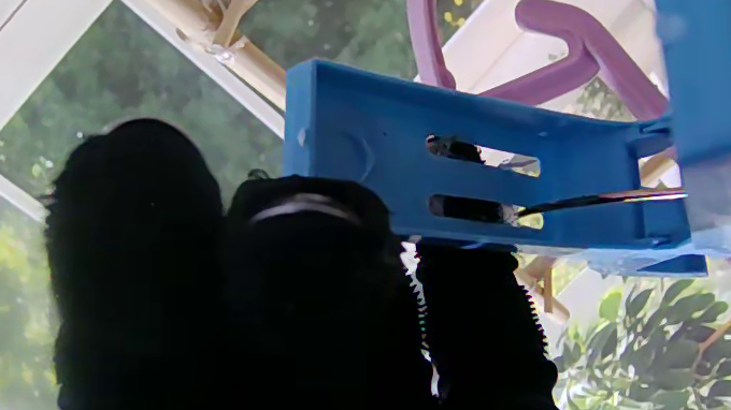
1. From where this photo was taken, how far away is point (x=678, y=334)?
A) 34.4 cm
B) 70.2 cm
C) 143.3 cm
B
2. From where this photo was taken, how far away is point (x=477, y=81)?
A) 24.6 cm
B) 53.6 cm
B
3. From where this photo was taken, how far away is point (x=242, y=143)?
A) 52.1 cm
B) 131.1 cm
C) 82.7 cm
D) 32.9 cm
A
